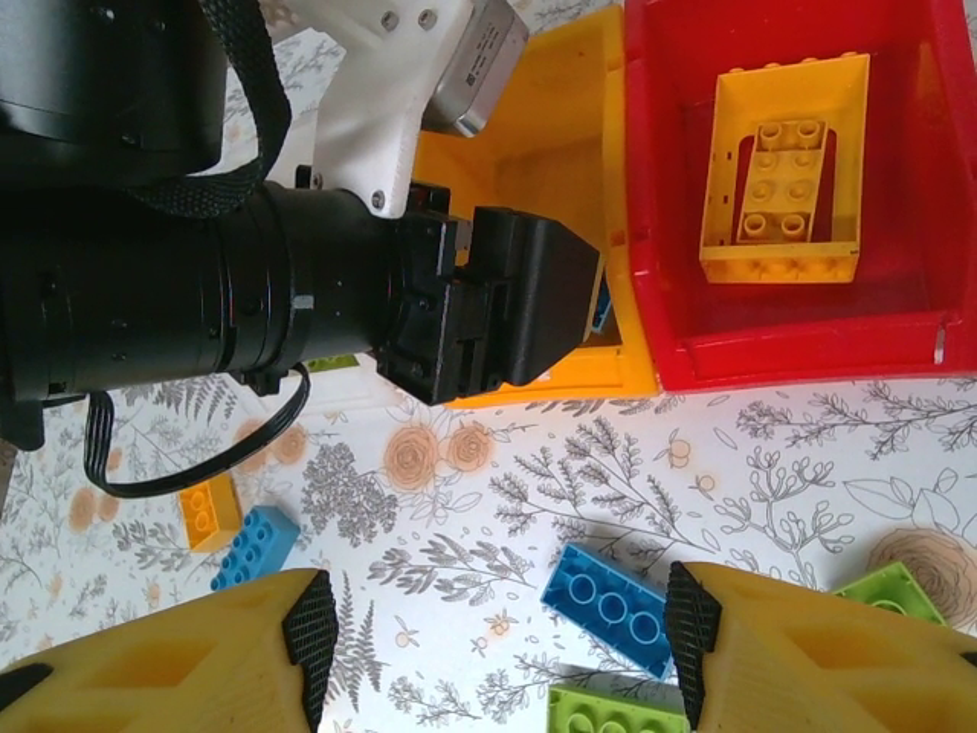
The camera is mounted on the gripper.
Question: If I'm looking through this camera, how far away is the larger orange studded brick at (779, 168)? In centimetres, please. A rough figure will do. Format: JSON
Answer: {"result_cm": 28}

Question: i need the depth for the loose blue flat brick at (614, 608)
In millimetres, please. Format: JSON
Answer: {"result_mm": 269}

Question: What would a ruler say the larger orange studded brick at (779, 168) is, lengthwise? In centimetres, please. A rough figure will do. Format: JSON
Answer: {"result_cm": 10}

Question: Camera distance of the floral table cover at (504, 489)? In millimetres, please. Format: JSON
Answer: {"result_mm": 332}

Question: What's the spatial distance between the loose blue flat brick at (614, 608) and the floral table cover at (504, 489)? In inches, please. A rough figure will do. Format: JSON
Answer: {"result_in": 4}

